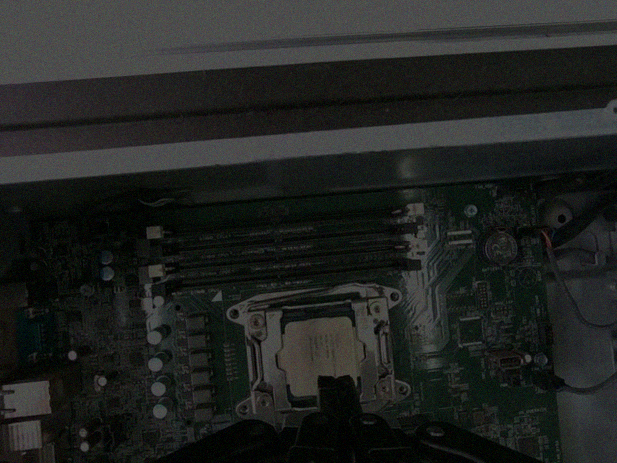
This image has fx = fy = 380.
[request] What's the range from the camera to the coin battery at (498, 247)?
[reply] About 8.9 inches.
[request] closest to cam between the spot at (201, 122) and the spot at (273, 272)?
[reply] The spot at (201, 122).
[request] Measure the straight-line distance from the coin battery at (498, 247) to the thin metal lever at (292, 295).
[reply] About 4.9 inches.
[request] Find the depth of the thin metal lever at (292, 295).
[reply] About 8.7 inches.
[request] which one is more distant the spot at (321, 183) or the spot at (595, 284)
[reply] The spot at (595, 284).
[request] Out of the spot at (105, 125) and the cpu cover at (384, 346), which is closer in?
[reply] The spot at (105, 125).
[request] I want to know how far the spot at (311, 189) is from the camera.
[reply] About 8.0 inches.
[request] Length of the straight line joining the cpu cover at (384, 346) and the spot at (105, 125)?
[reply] About 7.4 inches.
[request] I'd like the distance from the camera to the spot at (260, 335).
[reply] About 8.6 inches.
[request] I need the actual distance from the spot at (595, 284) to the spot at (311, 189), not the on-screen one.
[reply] About 7.9 inches.
